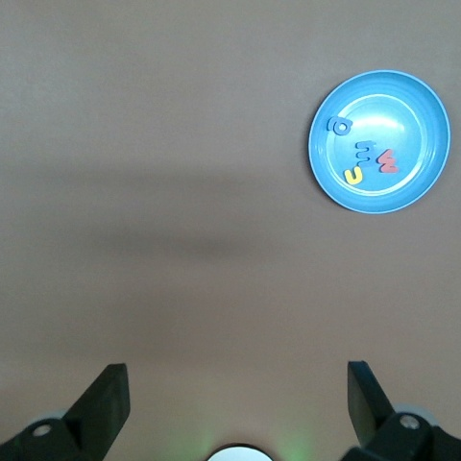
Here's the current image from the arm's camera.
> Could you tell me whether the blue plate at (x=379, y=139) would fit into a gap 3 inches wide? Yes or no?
no
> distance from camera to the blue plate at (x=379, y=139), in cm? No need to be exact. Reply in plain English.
The camera is separated from the blue plate at (x=379, y=139) by 53 centimeters.
